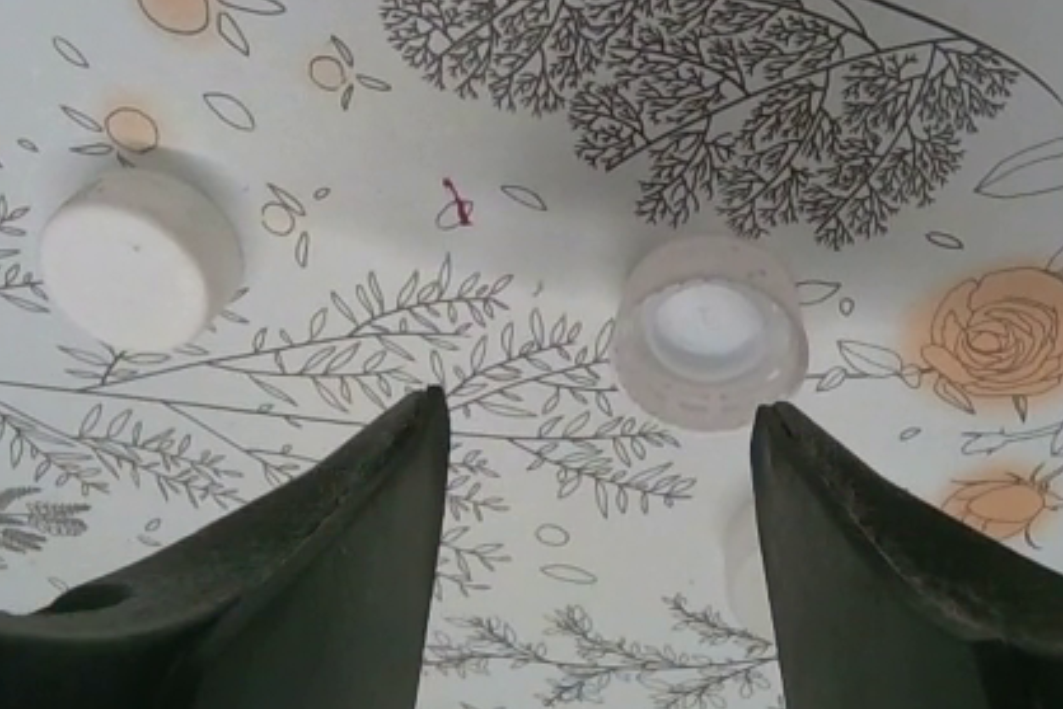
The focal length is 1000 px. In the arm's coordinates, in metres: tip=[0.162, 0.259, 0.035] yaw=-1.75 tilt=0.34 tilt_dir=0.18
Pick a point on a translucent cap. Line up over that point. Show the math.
Translucent cap: pixel (708, 331)
Going straight down, the gripper lands at: (611, 359)
Gap right in the image: about 0.015 m
Gap up in the image: about 0.006 m
Image right, in the arm's axes = (cos(yaw), sin(yaw)) = (cos(-1.75), sin(-1.75)) = (-0.178, -0.984)
Image up, in the arm's axes = (-sin(yaw), cos(yaw)) = (0.984, -0.178)
Move = gap right * image right + gap up * image up = 0.015 * (-0.178, -0.984) + 0.006 * (0.984, -0.178) = (0.003, -0.016) m
New position = tip + move = (0.162, 0.259) + (0.003, -0.016) = (0.165, 0.243) m
Distance to move = sqrt(0.003^2 + (-0.016)^2) = 0.016 m
Lined up already (within 0.02 m)? 0.016 < 0.02, so yes
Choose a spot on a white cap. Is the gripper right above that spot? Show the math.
White cap: pixel (143, 255)
Going straight down, the gripper lands at: (611, 359)
Gap right in the image: about -0.075 m
Gap up in the image: about 0.016 m
Image right, in the arm's axes = (cos(yaw), sin(yaw)) = (cos(-1.75), sin(-1.75)) = (-0.178, -0.984)
Image up, in the arm's axes = (-sin(yaw), cos(yaw)) = (0.984, -0.178)
Move = gap right * image right + gap up * image up = -0.075 * (-0.178, -0.984) + 0.016 * (0.984, -0.178) = (0.029, 0.071) m
New position = tip + move = (0.162, 0.259) + (0.029, 0.071) = (0.191, 0.330) m
Distance to move = sqrt(0.029^2 + 0.071^2) = 0.077 m
Lined up (within 0.02 m)? 0.077 >= 0.02, so no
